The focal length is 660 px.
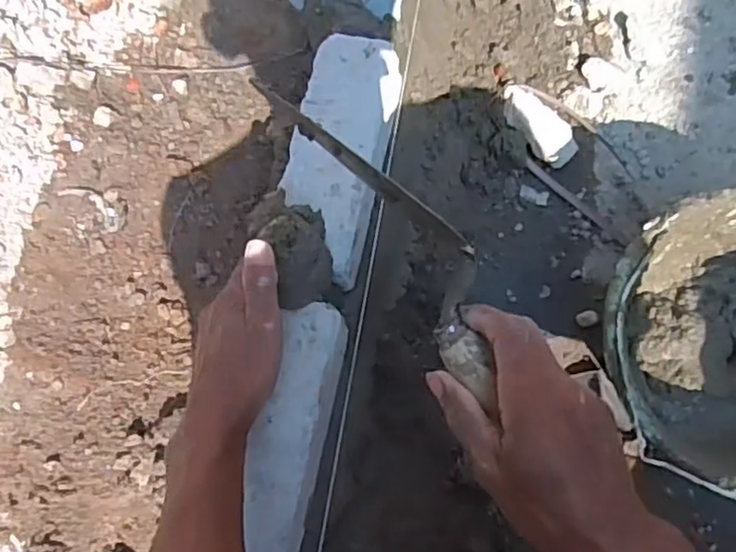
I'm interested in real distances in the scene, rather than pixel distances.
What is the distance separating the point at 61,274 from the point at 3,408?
0.14 meters

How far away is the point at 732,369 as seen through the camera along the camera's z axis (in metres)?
0.64

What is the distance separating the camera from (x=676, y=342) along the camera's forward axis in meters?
0.63

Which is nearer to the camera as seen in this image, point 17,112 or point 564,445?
point 564,445

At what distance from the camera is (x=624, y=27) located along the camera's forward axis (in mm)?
783

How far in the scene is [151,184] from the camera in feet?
2.38

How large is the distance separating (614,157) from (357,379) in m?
0.39

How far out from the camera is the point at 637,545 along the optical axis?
32.4cm

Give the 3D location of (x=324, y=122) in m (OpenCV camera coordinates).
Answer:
(-0.038, -0.137, 0.587)

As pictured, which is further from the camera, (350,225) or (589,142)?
(589,142)

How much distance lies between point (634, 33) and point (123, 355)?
2.248 feet

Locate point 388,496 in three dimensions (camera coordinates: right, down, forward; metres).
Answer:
(0.020, 0.211, 0.637)

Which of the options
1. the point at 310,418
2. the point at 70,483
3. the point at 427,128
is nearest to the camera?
the point at 310,418

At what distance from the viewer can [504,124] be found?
0.74 meters

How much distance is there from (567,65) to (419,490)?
1.666ft

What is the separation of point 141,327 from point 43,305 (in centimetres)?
10.1

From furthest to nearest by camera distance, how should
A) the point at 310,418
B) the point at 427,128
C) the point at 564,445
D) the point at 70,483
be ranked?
1. the point at 427,128
2. the point at 70,483
3. the point at 310,418
4. the point at 564,445

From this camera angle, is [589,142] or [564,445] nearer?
[564,445]

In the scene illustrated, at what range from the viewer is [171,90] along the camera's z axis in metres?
0.76

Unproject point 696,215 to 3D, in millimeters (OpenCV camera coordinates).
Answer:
(282, -53, 564)

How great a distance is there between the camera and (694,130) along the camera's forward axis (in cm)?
75.1

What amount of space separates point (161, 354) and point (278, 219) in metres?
0.26

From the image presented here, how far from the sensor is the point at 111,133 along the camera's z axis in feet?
2.39
